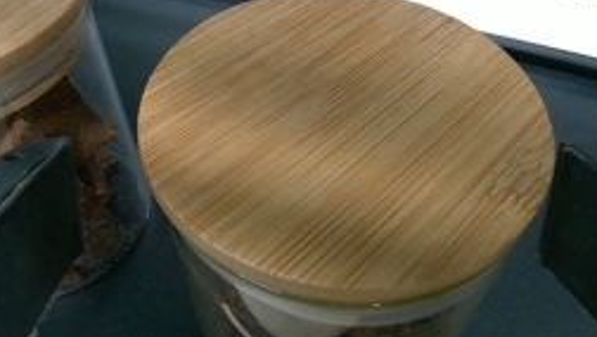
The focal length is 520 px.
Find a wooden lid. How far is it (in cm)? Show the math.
Location: (347, 134)
Opposite edges: (140, 113), (549, 181)
Apparent span = √((549 - 140)² + (181 - 113)²) = 415 px
Real span ≈ 6.4 cm
Depth = focal length · real span / apparent span = 520 · 6.4 / 415 = 8.0 cm
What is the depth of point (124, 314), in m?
0.153
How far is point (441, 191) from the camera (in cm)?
7.5
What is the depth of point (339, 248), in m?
0.069
